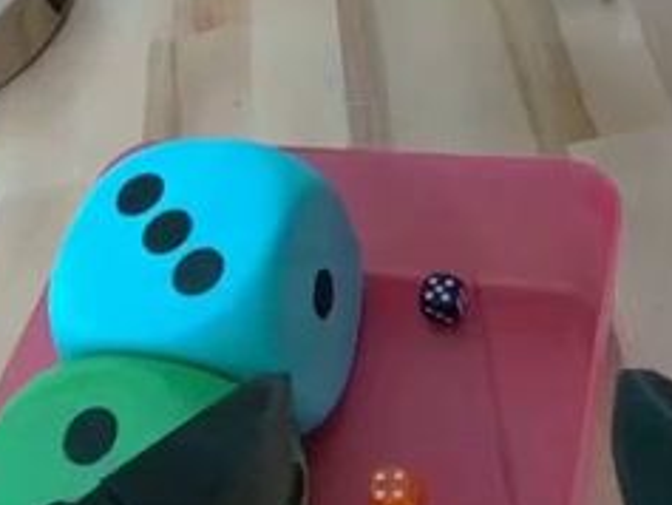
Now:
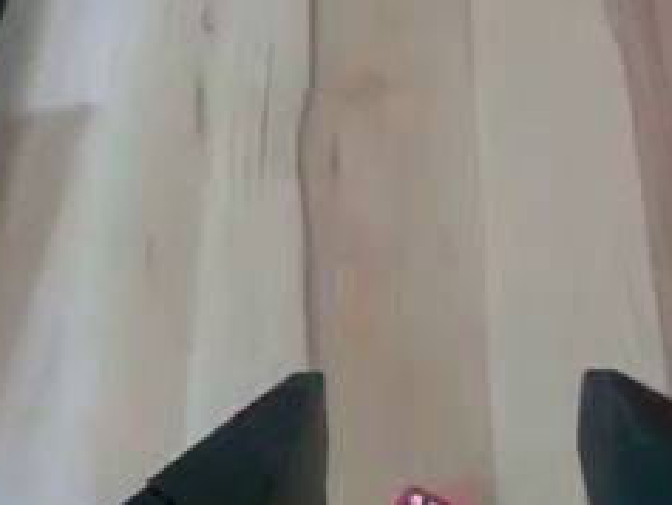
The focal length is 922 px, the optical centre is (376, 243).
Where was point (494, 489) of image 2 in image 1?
out of view
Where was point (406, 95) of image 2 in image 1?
out of view
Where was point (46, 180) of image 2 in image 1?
out of view
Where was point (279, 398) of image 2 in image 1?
on the gripper
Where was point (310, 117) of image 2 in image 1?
out of view
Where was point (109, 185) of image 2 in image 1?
out of view
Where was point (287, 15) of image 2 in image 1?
out of view
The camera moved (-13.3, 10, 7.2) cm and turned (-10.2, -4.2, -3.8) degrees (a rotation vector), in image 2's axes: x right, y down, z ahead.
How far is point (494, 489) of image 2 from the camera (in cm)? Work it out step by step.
Match in image 1: out of view, so can't triangulate
Depth ≈ 22.8 cm
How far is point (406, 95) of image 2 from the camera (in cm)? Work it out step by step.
Match in image 1: out of view, so can't triangulate
Depth ≈ 28.4 cm
